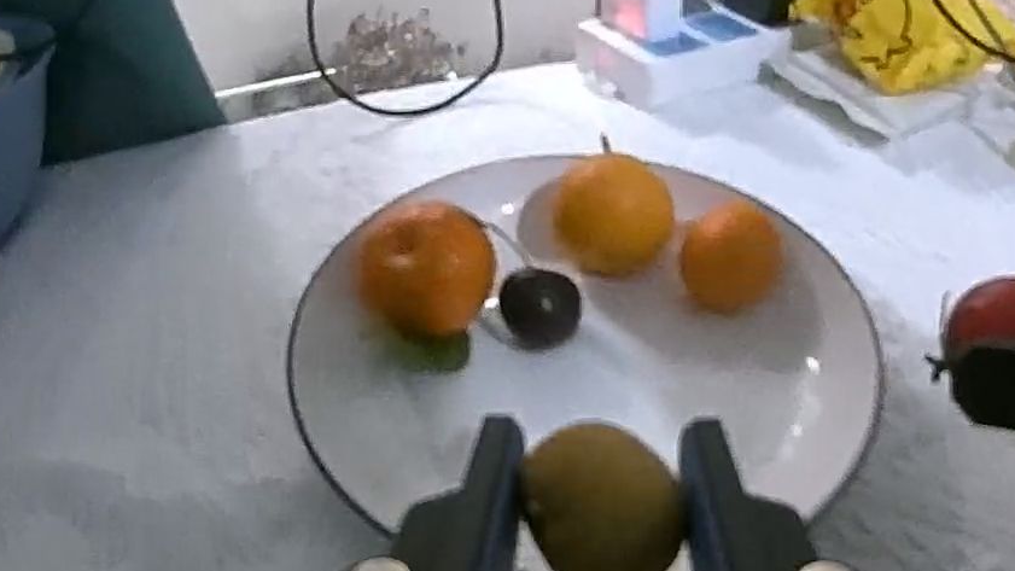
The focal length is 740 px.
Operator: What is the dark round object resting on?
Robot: It is resting on the white plate with the dark rim.
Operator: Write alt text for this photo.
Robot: A gripper holds a brownish-yellow round fruit over a white plate with orange fruits and a dark round object on it.
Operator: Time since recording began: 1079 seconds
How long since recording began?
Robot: 1079 seconds
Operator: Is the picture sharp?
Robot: No, it looks rather soft and blurry overall.
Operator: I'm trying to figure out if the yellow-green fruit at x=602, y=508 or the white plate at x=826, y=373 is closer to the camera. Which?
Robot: Should be the yellow-green fruit.
